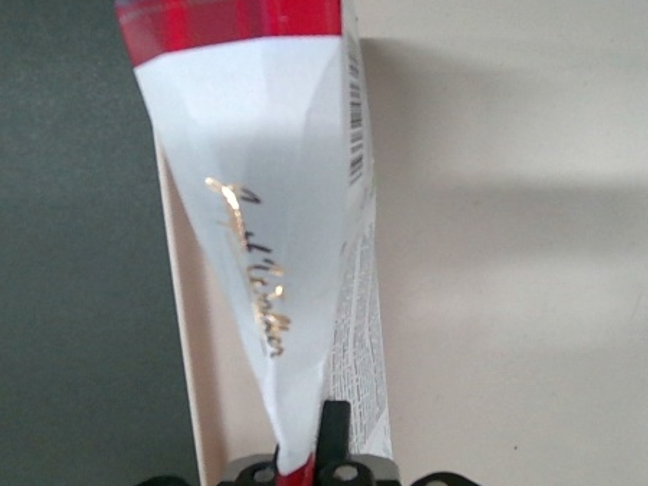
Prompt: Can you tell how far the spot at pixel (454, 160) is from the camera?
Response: That's 215 millimeters.

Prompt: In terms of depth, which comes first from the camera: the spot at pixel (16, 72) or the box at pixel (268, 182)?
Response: The box at pixel (268, 182).

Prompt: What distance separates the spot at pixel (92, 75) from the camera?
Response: The depth is 216 millimeters.

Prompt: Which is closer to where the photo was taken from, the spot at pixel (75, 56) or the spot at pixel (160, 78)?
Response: The spot at pixel (160, 78) is nearer the lens.

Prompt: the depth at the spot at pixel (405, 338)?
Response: The camera is 228 millimeters from the spot at pixel (405, 338).

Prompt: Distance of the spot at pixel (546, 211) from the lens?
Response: It's 217 millimeters away.

